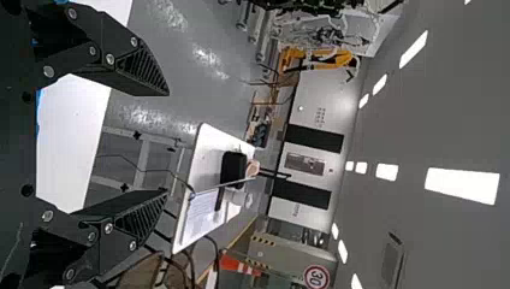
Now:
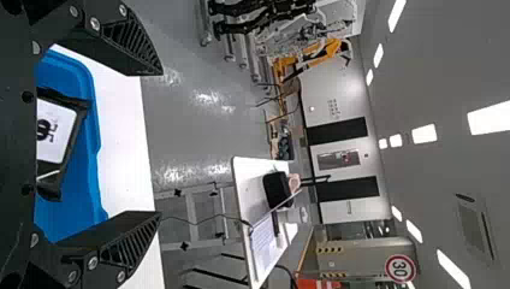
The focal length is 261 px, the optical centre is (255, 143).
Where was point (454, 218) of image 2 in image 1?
[379, 252]
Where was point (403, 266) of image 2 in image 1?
[320, 277]
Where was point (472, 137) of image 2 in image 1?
[423, 190]
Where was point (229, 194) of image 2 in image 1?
[187, 156]
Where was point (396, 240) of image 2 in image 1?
[324, 253]
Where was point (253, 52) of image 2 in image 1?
[267, 31]
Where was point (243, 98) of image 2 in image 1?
[240, 71]
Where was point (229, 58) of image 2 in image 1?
[241, 26]
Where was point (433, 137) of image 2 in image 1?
[393, 177]
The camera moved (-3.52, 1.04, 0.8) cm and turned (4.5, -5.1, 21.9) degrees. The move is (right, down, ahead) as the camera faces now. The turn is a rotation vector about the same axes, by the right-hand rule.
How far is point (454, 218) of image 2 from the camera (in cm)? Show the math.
Same point in image 1: (379, 252)
Lens distortion: small
Without the rotation = (379, 252) rotated by (-4.5, 5.1, -21.9) degrees = (452, 219)
Parallax in x = 452 − 454 = -2 px, too small to triangulate
Depth by eye ≈ 404.1 cm
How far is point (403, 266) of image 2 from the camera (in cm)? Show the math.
Same point in image 1: (320, 277)
Lens distortion: small
Without the rotation = (320, 277) rotated by (-4.5, 5.1, -21.9) degrees = (402, 267)
Parallax in x = 402 − 403 = -1 px, too small to triangulate
Depth by eye ≈ 416.5 cm
